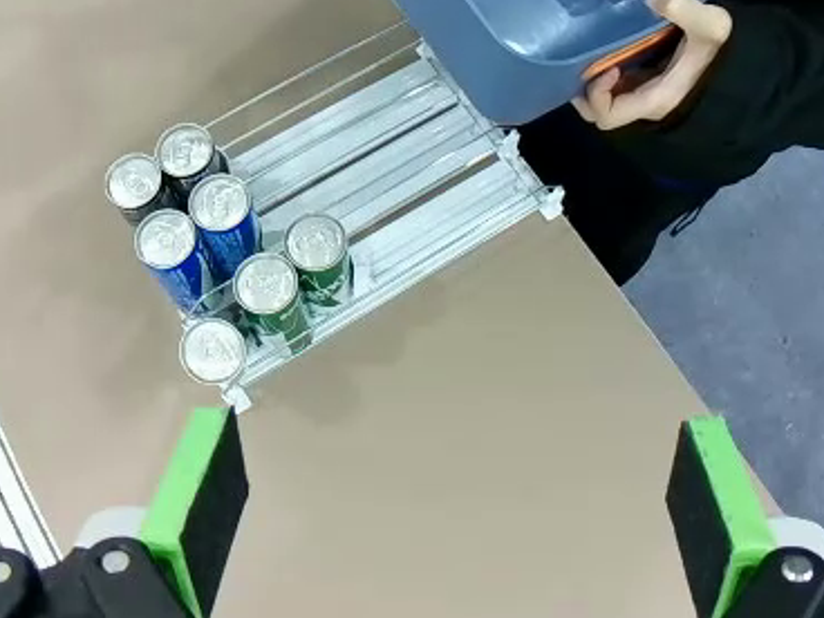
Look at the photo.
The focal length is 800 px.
Question: How far away does the green can at (319, 249) sit from the point where this was shot?
A) 135 cm B) 64 cm
Answer: B)

Question: 2 cm: is the green can at (319, 249) wider than that?
A) No B) Yes
Answer: B)

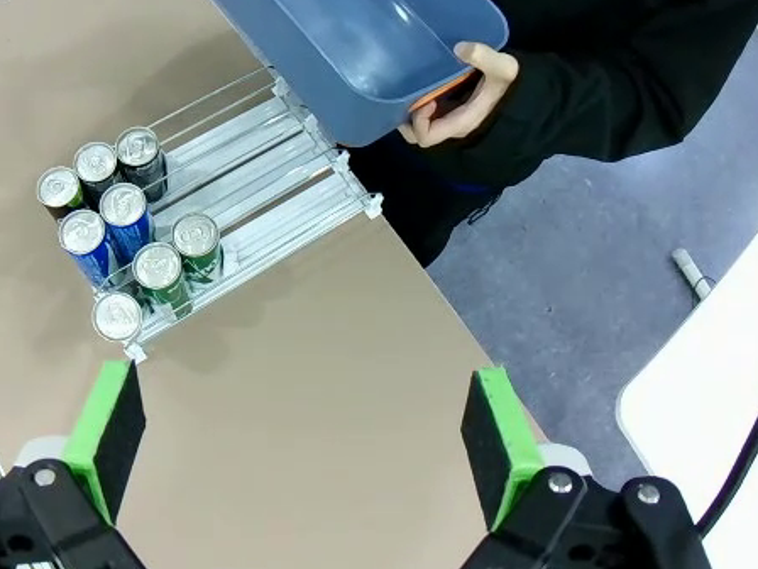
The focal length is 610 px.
Question: How far away does the blue plastic bin sit from the point where this was shot?
A) 118 cm B) 64 cm
Answer: B)

Question: 10 cm: is the dark can at (142, 160) wider than that?
A) Yes B) No
Answer: B)

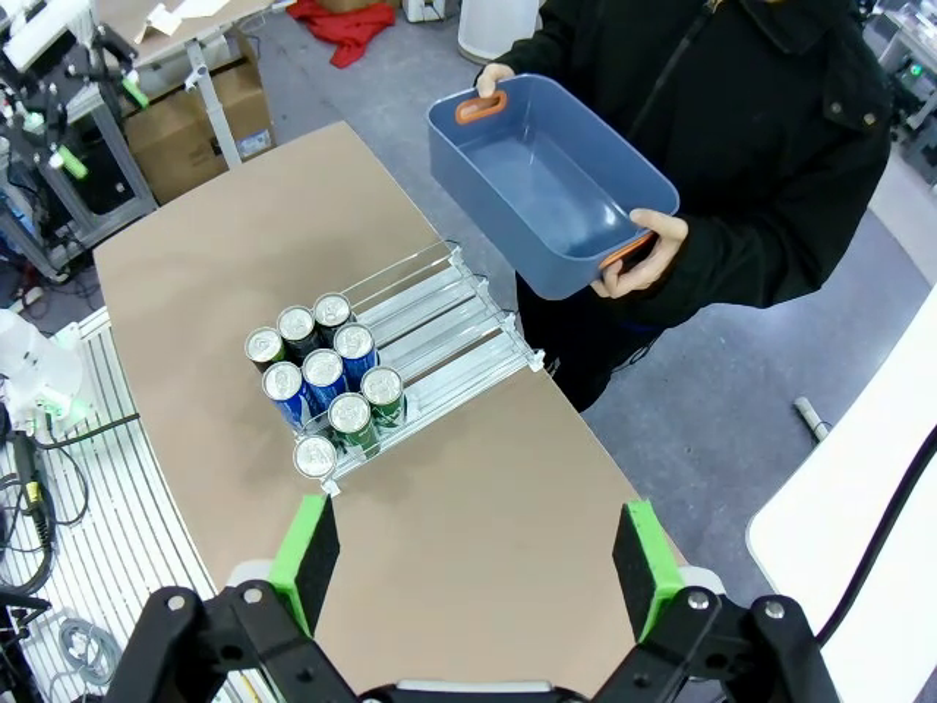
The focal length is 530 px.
Question: How far away does the dark can at (265, 350) sit from the point where this was shot?
A) 66 cm B) 34 cm
Answer: A)

Question: 6.9 cm: is the blue can at (324, 372) wider than that?
A) No B) Yes
Answer: A)

